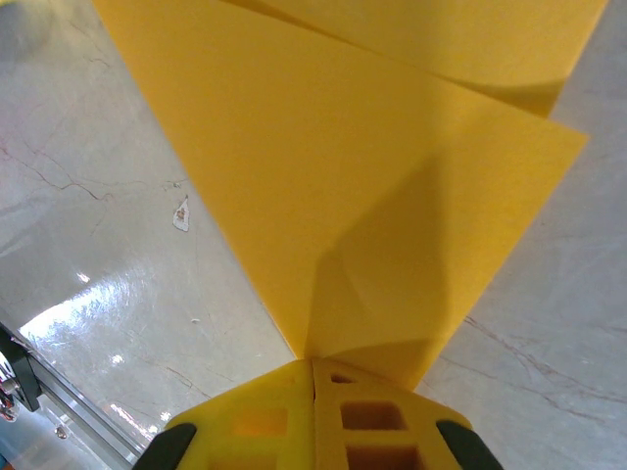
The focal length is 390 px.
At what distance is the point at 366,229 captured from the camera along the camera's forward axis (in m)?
0.07

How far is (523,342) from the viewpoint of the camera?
61 millimetres

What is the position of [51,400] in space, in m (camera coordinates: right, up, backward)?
(-0.188, -0.120, -0.277)

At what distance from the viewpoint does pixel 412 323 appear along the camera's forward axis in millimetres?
69

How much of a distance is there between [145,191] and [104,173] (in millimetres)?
17

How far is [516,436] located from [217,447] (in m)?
0.05

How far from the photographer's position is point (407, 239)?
6.2 centimetres

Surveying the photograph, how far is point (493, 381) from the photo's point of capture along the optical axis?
2.65 inches

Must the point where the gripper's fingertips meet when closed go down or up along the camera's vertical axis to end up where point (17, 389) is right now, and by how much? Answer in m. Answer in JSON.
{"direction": "down", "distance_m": 0.074}

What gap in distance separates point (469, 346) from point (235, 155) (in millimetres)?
55

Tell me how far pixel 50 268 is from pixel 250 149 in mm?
137

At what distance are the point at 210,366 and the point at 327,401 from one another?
0.210 ft

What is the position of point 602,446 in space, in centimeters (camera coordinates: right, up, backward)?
(4.7, -3.4, -6.2)

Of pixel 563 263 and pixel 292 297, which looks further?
pixel 292 297

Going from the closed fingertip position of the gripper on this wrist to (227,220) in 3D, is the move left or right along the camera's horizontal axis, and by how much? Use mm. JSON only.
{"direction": "left", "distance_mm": 19}

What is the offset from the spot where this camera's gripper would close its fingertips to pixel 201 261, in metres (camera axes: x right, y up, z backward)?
(-0.029, 0.028, -0.006)

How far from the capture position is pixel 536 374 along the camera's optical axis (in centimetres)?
6.2

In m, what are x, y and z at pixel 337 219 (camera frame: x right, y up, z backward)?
(0.005, 0.003, -0.068)

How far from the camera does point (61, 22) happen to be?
0.09 m

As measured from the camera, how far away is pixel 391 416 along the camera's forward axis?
0.07m

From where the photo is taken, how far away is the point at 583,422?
0.06 metres

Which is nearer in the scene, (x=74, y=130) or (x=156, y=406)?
(x=74, y=130)

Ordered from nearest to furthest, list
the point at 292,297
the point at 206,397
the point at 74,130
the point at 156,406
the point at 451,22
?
the point at 451,22
the point at 292,297
the point at 74,130
the point at 206,397
the point at 156,406

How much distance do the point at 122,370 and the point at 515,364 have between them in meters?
0.16

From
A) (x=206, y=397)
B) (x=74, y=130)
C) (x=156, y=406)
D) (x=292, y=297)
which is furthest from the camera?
(x=156, y=406)

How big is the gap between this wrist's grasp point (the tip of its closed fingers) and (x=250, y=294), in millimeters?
26

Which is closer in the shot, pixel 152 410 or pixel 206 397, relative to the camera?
pixel 206 397
